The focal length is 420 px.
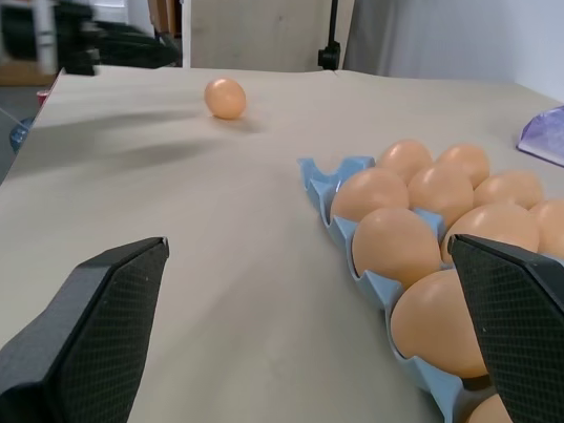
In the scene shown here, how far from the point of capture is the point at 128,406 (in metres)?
0.077

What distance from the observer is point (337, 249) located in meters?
0.262

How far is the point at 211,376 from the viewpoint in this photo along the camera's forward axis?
17.1 cm

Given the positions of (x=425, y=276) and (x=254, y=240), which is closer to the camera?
(x=425, y=276)

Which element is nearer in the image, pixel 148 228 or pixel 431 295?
pixel 431 295

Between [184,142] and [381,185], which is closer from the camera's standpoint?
[381,185]

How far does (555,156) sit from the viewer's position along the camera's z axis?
45.1 centimetres

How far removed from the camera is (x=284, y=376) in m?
0.174

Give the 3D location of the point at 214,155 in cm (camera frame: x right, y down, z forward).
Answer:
(-5.9, -4.9, 36.6)

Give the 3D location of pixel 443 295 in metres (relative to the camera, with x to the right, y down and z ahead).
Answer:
(0.064, 0.033, 0.162)

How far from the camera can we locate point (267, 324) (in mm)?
200

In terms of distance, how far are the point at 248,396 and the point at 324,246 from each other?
119mm

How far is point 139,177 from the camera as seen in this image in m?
0.316

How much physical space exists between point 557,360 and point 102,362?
0.073 meters

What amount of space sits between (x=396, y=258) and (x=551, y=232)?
9.9cm

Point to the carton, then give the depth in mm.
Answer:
[321, 188], 258 mm

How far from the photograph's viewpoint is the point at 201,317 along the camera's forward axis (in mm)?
199

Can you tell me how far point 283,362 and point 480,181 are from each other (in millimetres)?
203
